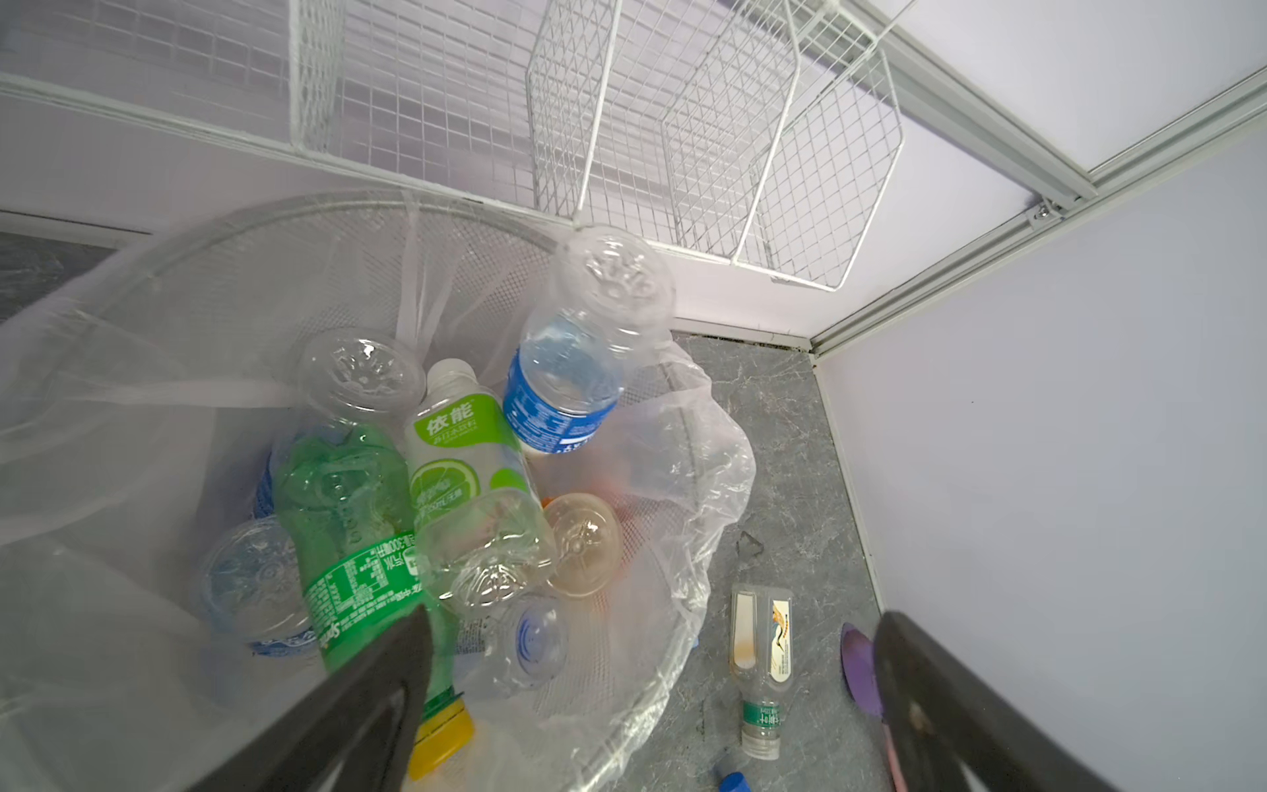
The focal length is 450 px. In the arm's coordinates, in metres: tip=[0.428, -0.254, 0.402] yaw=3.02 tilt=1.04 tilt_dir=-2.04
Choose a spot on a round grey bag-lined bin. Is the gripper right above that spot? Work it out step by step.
Round grey bag-lined bin: pixel (147, 367)
Spot straight below the gripper: (418, 638)
Gap right in the image: about -0.143 m
Gap up in the image: about 0.088 m
Image right, in the arm's axes = (cos(yaw), sin(yaw)) = (cos(3.02), sin(3.02)) = (-0.993, 0.121)
Image up, in the arm's axes = (-sin(yaw), cos(yaw)) = (-0.121, -0.993)
Move = gap right * image right + gap up * image up = -0.143 * (-0.993, 0.121) + 0.088 * (-0.121, -0.993) = (0.131, -0.105) m
Goal = tip + move = (0.428, -0.254) + (0.131, -0.105) = (0.559, -0.359) m
Length of the move = sqrt(0.131^2 + (-0.105)^2) = 0.168 m
Lined up (within 0.02 m)? 0.168 >= 0.02, so no
